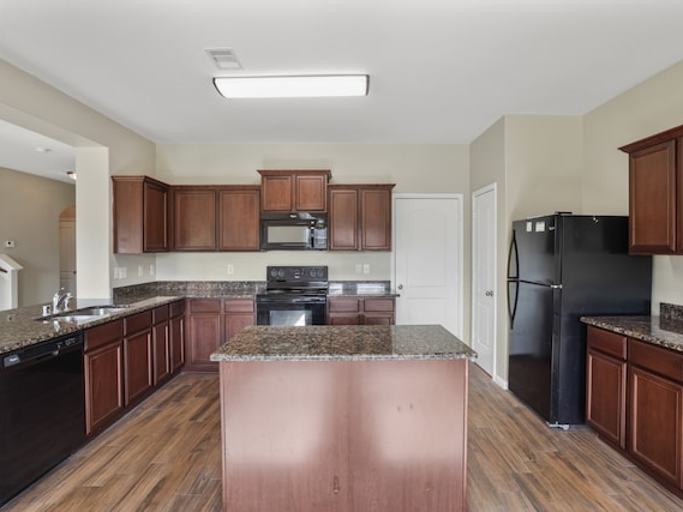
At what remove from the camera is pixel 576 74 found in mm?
2695

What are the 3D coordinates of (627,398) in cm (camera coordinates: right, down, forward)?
(188, 94, 228)

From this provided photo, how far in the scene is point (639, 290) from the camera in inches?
106

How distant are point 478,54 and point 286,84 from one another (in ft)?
4.67

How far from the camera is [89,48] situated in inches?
96.7

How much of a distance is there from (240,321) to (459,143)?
3419 millimetres

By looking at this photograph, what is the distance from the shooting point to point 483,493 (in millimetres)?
2090

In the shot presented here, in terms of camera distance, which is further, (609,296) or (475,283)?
(475,283)

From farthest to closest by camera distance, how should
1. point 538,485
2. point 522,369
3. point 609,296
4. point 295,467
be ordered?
1. point 522,369
2. point 609,296
3. point 538,485
4. point 295,467

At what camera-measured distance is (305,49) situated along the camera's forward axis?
2434mm

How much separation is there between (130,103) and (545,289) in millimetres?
3973

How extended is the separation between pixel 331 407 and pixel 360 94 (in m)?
2.36

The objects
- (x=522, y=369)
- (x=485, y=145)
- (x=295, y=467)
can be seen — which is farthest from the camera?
(x=485, y=145)

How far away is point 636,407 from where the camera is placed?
2202 millimetres

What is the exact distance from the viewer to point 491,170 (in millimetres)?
3888

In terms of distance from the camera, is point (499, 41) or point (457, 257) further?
point (457, 257)

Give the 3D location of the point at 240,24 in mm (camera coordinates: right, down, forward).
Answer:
(-595, -1378, 2179)

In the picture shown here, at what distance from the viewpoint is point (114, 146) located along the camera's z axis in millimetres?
3848

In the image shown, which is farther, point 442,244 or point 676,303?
point 442,244

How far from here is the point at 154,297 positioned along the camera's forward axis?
4.01m

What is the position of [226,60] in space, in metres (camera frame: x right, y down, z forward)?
(-0.81, -1.38, 2.60)

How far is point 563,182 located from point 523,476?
273 cm

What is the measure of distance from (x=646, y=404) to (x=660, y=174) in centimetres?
147
